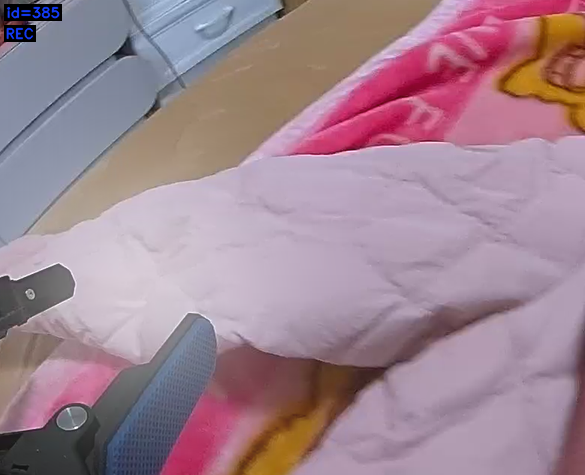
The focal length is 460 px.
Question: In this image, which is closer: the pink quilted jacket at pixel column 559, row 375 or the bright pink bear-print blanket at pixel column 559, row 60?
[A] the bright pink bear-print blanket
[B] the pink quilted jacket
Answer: [B]

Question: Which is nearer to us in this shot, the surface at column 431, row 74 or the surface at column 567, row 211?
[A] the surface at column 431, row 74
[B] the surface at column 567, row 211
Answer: [B]

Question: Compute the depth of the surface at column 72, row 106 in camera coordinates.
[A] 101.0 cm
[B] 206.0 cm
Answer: [A]

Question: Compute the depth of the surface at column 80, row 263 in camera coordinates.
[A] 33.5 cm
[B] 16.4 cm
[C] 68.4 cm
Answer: [A]

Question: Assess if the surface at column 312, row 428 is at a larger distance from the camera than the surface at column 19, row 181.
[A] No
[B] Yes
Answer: [A]

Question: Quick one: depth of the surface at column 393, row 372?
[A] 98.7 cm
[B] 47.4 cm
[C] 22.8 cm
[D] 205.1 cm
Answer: [C]

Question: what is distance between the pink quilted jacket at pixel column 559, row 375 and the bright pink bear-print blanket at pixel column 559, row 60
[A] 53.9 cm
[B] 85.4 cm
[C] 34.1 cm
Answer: [C]

